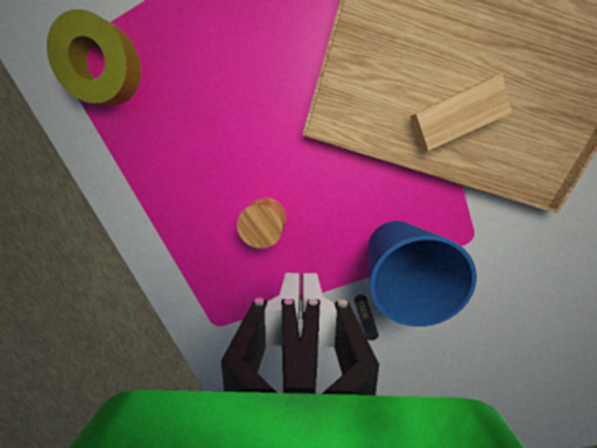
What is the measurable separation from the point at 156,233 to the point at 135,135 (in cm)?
10.0

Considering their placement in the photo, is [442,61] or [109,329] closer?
[442,61]

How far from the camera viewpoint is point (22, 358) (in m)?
1.311

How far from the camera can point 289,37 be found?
22.0 cm

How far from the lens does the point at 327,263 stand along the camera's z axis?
0.908 feet

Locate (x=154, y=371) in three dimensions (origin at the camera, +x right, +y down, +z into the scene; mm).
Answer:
(-693, 710, 1271)

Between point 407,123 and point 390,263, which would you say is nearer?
point 407,123

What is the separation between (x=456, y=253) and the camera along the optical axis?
0.196 meters

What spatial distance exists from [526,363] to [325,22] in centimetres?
40.4

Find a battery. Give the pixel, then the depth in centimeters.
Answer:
(366,316), 27.8 centimeters

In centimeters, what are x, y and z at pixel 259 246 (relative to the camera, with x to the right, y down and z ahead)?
(-3.6, 2.1, 24.2)

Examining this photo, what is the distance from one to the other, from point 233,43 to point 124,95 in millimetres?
107

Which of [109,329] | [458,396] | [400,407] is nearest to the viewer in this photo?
[400,407]

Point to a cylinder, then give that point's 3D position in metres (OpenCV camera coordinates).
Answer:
(261, 223), at (-0.033, -0.001, 0.235)

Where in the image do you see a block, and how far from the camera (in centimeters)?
[462, 113], 21.0 centimeters

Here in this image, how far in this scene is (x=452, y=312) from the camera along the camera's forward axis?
0.199m

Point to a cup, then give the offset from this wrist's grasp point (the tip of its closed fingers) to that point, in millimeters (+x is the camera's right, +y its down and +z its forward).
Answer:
[419,274], offset (111, 5, 74)

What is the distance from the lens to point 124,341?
1.231 meters

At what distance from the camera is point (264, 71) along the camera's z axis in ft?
0.752

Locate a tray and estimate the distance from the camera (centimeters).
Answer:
[449, 57], 21.3 centimeters

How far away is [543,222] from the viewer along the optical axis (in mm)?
250

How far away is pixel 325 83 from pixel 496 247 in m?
0.226
